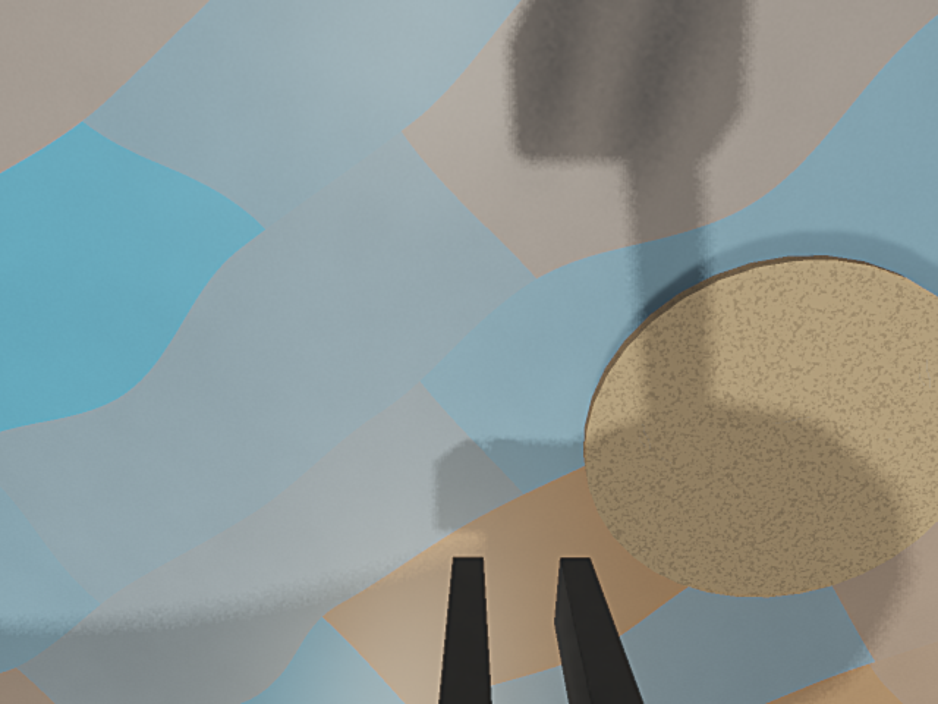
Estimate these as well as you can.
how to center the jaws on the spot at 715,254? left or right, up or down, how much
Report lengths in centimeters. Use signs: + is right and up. (4.8, 5.3)
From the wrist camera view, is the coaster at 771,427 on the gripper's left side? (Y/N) N
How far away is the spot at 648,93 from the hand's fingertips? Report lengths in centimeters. 10.5
